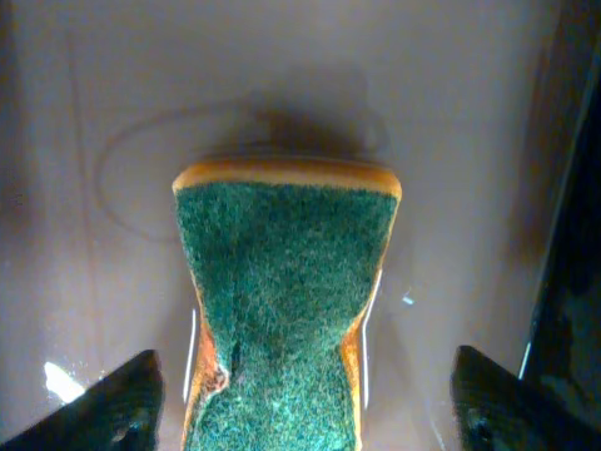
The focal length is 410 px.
Query: What distance is point x=480, y=218 from the camera at? Roughly is fine.
Result: Estimated at 117 mm.
Query: distance camera point x=582, y=338
Roughly is fine.
Result: Somewhere near 108 mm.
Query: Is it point x=68, y=236 or point x=312, y=323 that's closer to the camera?
Result: Should be point x=312, y=323.
Query: What depth does the camera see point x=40, y=152 at? Roughly is fine.
Result: The depth is 116 mm.
